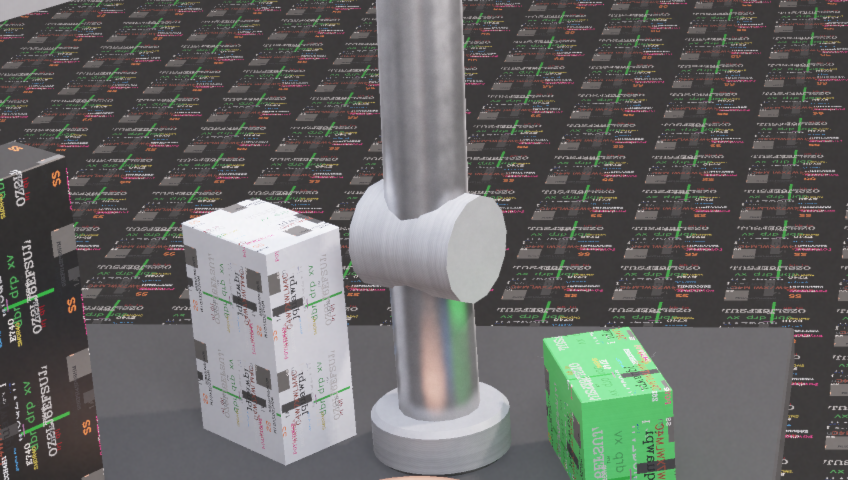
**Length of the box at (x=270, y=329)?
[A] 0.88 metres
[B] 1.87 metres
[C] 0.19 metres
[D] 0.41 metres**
C

